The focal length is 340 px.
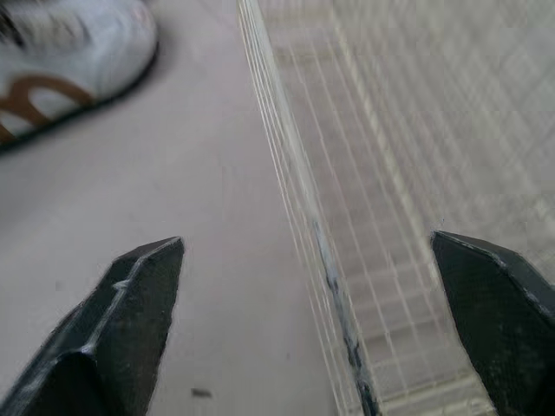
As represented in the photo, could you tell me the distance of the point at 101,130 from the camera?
0.236 metres

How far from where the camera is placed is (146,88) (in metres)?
0.251

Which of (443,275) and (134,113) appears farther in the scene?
(134,113)

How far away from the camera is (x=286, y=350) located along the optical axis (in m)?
0.181

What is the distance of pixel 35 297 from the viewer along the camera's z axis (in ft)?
0.630

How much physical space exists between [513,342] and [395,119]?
0.656 ft

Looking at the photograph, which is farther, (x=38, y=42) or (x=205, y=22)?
(x=205, y=22)

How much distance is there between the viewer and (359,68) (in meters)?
0.261

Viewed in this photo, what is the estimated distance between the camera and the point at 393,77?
0.842ft

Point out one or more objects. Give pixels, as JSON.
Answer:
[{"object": "wire wall", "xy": [303, 217]}]

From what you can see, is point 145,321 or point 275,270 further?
point 275,270

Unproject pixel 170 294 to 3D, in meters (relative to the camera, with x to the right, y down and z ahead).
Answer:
(-0.028, 0.022, 0.089)

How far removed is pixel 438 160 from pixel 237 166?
5.31 inches

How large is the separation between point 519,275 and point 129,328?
0.078 meters

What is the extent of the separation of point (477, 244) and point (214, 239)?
15.1cm

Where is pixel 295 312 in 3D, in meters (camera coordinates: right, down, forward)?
(0.010, 0.058, 0.189)

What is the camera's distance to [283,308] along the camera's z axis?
7.45 inches

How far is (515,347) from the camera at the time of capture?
0.216 ft
